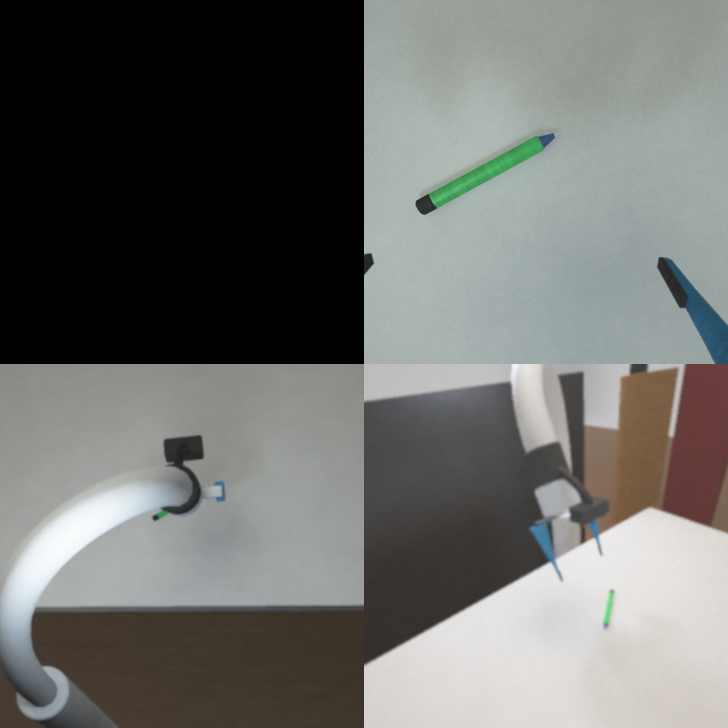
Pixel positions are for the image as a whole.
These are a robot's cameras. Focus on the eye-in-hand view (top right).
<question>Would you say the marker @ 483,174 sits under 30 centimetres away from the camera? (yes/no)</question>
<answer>yes</answer>
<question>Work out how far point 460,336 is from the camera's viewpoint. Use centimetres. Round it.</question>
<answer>20</answer>
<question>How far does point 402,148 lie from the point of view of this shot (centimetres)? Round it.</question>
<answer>21</answer>
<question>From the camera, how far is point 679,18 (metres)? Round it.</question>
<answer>0.23</answer>
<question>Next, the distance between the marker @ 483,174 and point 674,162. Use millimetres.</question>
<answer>138</answer>
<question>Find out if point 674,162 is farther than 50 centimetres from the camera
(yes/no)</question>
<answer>no</answer>
